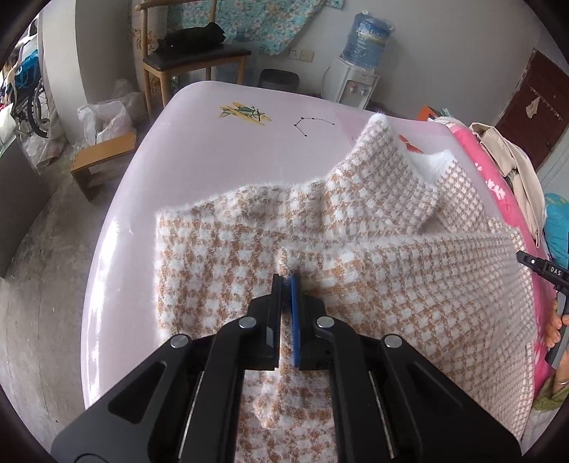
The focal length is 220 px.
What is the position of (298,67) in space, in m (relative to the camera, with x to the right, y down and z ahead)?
(0.091, -1.129, 1.235)

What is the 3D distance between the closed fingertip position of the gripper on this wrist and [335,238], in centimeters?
5.7

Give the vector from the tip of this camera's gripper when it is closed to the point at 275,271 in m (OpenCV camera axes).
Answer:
(-0.006, -0.008, 0.003)

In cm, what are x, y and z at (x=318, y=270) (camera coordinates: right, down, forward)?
(2.1, 2.7, 13.5)

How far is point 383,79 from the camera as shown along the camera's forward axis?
1303 mm

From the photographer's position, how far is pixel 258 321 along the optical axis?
8.0cm

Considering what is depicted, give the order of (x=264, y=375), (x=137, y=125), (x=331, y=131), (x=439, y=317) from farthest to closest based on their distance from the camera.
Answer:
(x=137, y=125), (x=331, y=131), (x=439, y=317), (x=264, y=375)

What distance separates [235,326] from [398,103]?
2058mm

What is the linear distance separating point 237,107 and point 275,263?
0.781 feet

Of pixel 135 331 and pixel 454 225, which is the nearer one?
pixel 135 331

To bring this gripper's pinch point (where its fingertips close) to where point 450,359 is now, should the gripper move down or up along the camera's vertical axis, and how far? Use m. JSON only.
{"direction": "down", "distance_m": 0.067}

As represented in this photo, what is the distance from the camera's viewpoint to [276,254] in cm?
13.8

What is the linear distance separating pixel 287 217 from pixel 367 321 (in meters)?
0.09

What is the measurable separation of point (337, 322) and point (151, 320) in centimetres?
12.0

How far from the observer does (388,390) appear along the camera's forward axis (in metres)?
0.05

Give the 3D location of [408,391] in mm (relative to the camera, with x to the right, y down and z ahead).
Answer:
(36, 48, 43)

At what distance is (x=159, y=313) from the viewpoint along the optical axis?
0.11 meters

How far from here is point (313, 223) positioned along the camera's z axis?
167 millimetres

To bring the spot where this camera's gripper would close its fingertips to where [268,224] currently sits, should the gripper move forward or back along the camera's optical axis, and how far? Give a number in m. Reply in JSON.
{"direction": "forward", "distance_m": 0.028}

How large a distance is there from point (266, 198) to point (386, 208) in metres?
0.11

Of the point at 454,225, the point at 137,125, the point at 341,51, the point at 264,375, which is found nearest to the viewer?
the point at 264,375

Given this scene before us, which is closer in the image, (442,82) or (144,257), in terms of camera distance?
(144,257)

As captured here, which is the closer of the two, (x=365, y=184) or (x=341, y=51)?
(x=365, y=184)

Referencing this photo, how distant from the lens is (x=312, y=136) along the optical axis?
265 mm

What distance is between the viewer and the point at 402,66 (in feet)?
3.86

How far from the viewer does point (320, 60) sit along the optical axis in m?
1.20

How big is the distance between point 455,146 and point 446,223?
27.4 centimetres
